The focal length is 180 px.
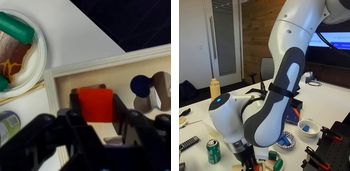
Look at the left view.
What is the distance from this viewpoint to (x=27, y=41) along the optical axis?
0.280 meters

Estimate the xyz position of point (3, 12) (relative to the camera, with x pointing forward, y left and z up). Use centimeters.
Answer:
(27.3, 13.1, 11.7)

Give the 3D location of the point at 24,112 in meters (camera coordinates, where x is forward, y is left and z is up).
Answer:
(0.313, 0.112, -0.049)

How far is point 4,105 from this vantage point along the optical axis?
0.312m

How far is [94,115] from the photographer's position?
0.161 m

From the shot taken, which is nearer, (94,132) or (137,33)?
(94,132)

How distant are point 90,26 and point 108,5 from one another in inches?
33.42

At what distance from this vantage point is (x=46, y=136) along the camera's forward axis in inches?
4.32

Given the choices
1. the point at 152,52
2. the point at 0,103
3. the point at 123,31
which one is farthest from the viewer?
the point at 123,31

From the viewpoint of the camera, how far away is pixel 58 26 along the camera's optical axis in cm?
30.5

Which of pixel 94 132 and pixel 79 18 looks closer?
pixel 94 132

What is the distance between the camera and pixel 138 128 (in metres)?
0.107

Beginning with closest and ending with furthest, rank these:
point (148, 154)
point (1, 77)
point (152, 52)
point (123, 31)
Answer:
point (148, 154) → point (152, 52) → point (1, 77) → point (123, 31)

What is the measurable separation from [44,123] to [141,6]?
1.118 m

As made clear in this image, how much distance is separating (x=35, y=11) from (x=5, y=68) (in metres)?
0.112

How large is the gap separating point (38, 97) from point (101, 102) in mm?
180

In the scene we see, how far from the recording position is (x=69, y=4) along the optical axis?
30.3 cm

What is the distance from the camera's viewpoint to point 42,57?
29.0cm

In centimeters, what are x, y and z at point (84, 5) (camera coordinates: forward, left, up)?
(106.3, 0.9, 47.2)

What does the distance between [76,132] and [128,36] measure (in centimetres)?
106.1

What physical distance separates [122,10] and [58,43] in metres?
0.881

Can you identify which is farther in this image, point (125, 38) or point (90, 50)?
point (125, 38)

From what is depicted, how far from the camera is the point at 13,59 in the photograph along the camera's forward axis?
29.3cm
